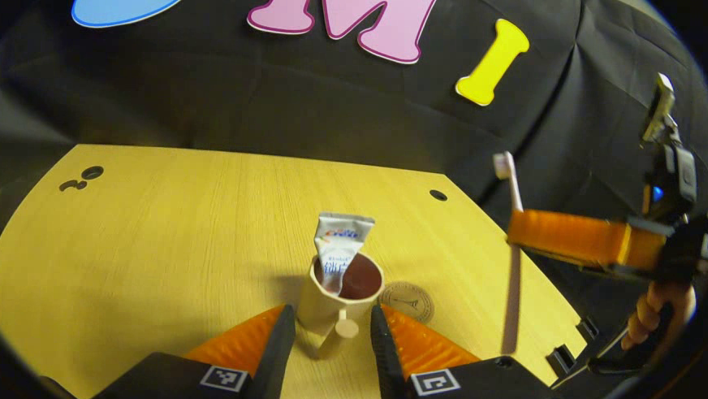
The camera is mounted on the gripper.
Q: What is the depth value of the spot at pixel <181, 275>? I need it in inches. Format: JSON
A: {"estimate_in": 10.3}
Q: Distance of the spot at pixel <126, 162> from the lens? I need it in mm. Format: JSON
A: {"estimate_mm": 384}
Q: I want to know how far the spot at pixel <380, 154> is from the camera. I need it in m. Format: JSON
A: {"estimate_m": 0.660}
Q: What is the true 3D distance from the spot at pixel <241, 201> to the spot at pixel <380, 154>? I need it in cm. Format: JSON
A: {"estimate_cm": 38.2}
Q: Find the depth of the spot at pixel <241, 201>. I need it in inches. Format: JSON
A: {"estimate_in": 16.4}
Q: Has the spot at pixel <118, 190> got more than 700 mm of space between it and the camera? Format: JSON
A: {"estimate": false}
